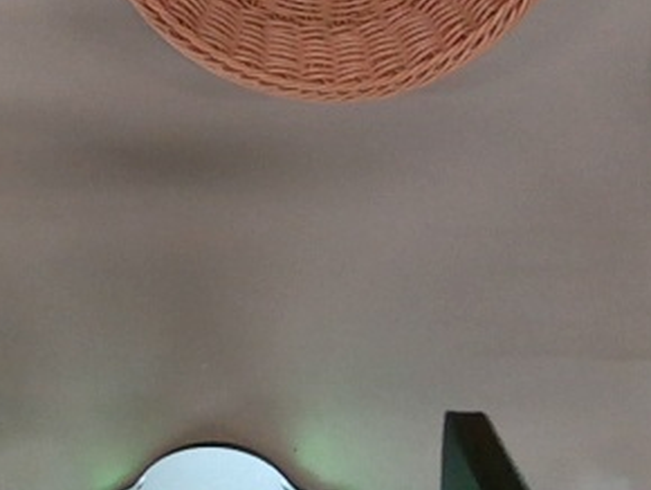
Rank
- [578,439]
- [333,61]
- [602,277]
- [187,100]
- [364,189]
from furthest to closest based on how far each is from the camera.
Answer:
[578,439] → [602,277] → [364,189] → [187,100] → [333,61]

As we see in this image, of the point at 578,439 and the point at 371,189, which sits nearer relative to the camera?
the point at 371,189

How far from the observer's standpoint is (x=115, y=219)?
0.651 meters

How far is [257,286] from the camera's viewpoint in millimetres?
684

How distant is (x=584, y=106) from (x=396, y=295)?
20.0cm

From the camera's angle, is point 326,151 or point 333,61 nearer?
point 333,61

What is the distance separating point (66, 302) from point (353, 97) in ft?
0.974

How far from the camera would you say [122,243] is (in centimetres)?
66.2

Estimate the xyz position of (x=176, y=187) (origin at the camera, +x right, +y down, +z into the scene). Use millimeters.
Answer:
(-111, -43, 640)

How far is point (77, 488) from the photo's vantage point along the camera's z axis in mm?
783

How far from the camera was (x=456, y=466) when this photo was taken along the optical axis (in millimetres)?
142

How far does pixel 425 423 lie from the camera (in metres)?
0.753

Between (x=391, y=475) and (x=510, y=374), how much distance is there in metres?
0.141

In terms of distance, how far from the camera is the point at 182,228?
657 millimetres

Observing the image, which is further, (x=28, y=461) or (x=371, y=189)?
(x=28, y=461)

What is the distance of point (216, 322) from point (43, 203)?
0.165 meters

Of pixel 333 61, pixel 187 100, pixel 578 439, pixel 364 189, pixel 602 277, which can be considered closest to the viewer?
pixel 333 61

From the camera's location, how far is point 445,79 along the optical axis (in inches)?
23.77

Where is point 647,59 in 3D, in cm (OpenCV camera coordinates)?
(21.9, -12.7, 60.0)

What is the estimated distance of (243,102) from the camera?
60.7cm

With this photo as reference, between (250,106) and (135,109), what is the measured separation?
82mm

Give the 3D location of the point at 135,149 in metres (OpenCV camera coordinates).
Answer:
(-0.139, -0.070, 0.623)

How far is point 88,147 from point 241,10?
0.159 meters
